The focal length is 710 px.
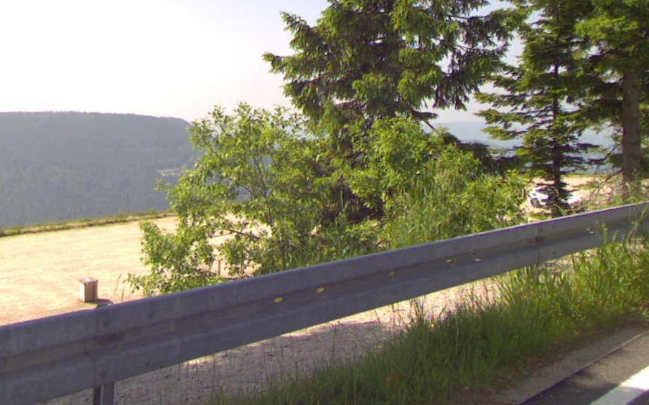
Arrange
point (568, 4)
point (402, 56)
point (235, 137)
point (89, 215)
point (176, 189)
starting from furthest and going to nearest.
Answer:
1. point (89, 215)
2. point (568, 4)
3. point (402, 56)
4. point (176, 189)
5. point (235, 137)

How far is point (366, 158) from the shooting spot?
34.8 feet

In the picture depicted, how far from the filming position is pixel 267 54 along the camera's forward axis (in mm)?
12962

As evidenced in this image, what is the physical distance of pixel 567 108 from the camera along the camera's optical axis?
1914cm

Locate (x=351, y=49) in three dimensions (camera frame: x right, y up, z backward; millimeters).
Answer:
(454, 2502, -12235)

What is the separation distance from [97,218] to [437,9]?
145ft

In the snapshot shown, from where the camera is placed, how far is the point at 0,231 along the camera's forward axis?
45.8 m

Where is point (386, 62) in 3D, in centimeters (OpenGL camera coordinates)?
(103, 230, -1242)

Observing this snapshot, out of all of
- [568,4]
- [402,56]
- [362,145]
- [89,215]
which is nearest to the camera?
[362,145]

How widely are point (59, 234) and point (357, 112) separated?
132ft

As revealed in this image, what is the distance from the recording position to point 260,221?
25.7 ft

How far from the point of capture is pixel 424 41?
11867mm

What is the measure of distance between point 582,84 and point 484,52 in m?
8.65

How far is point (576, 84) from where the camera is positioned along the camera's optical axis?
20130mm

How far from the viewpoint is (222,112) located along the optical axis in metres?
7.82

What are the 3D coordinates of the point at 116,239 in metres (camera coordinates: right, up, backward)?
(-13.62, -2.53, -46.09)

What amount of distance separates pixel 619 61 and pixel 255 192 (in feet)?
41.8

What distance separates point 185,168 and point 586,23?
1207 centimetres

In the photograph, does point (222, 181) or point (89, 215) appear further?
point (89, 215)

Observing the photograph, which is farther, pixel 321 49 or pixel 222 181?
pixel 321 49

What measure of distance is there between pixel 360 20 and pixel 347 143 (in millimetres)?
2035

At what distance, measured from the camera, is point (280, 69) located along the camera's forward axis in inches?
505

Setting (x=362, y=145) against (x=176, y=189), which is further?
(x=362, y=145)
